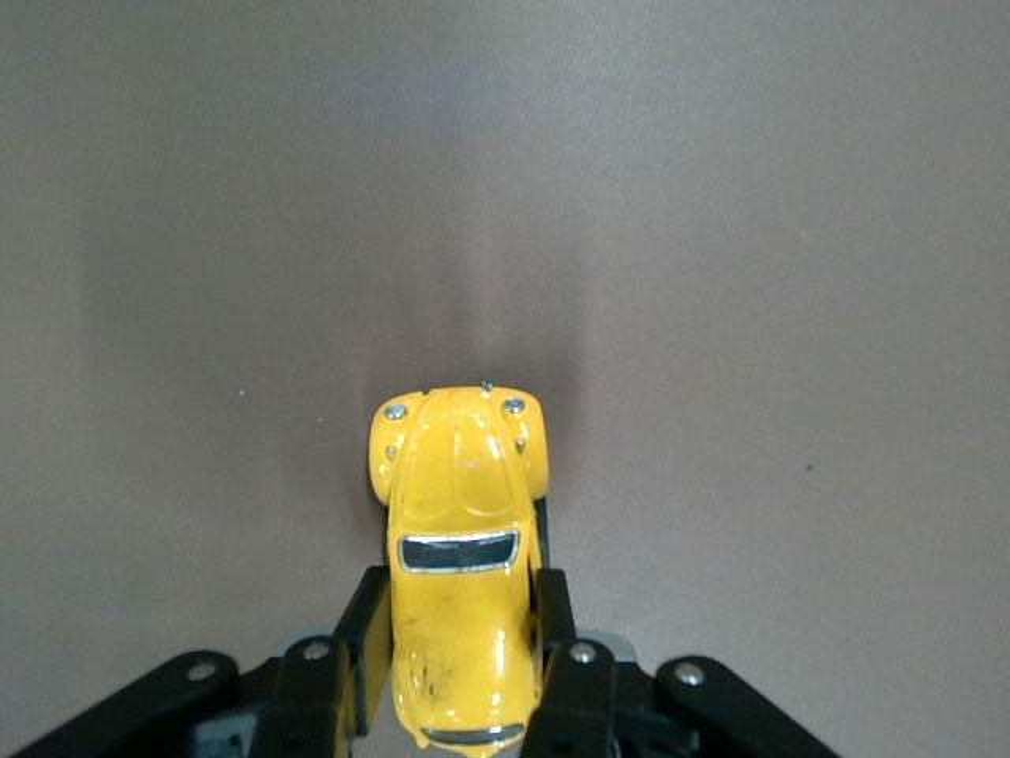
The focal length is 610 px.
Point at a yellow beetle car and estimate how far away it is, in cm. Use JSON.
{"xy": [458, 454], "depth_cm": 14.6}
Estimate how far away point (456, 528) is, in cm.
14.4
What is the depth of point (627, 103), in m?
0.168
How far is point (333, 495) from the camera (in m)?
0.174
